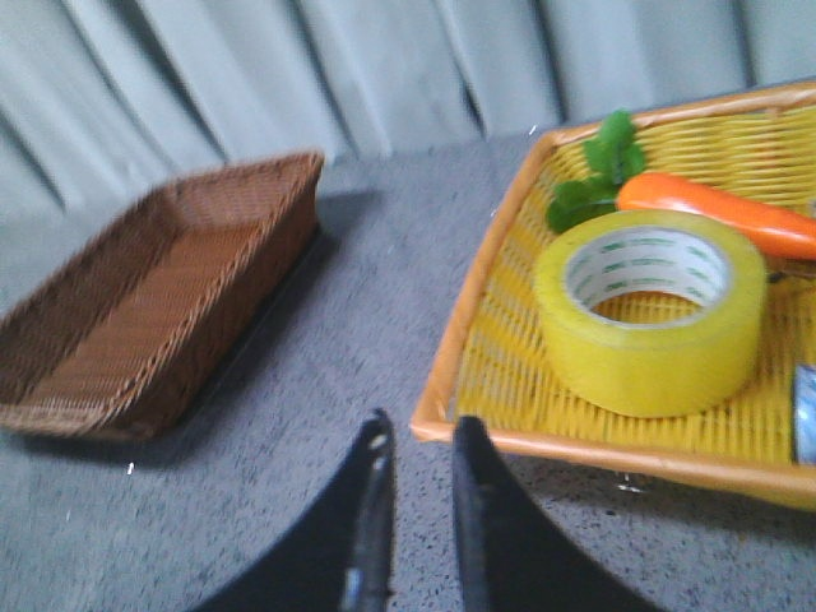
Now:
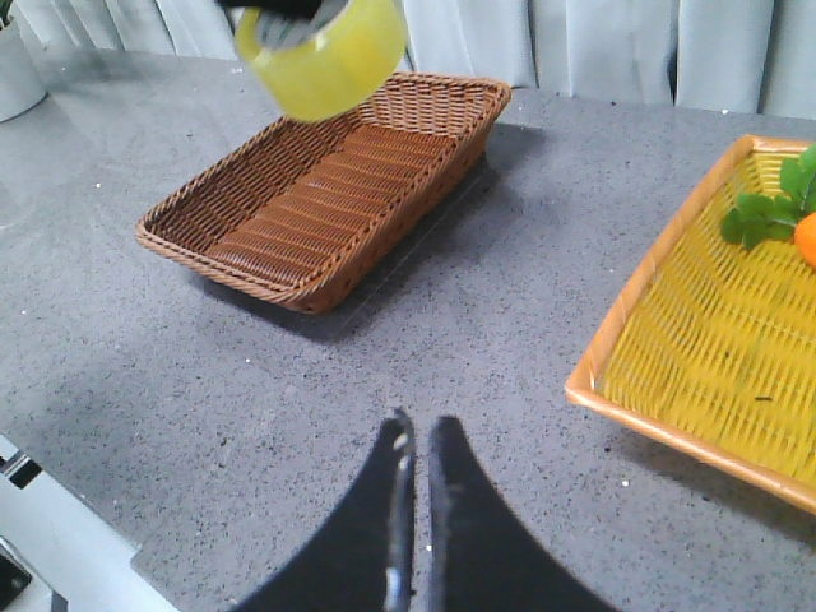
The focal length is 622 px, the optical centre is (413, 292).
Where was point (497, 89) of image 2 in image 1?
[309, 156]
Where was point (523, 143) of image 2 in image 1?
[354, 205]
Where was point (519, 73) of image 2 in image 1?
[338, 144]
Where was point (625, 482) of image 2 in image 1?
hidden
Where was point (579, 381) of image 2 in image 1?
[426, 414]
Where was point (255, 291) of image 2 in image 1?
[59, 427]
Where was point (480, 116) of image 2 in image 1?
[293, 183]
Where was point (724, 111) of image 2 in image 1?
[533, 128]
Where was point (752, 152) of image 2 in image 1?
[555, 147]
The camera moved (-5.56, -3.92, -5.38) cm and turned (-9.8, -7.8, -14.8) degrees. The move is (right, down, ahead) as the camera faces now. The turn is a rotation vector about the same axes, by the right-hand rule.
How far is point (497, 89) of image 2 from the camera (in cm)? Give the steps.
In image 1: (309, 156)
Lens distortion: small
Without the rotation = (309, 156) rotated by (9.8, 7.8, 14.8) degrees = (444, 29)
Parallax in y = 29 - 89 = -60 px
Pixels from centre = 29 - 292 = -263 px
Depth = (focal length * move down - pixels from centre * move ahead) / parallax = (622 * (-3.92) - (-263) * (-5.38)) / (-60) = (-2438.24 - 1414.94) / (-60) = -3853.18 / (-60) = 64.2 cm
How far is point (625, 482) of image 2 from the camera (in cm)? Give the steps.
In image 1: hidden, so can't triangulate
Depth by eye ≈ 37.4 cm
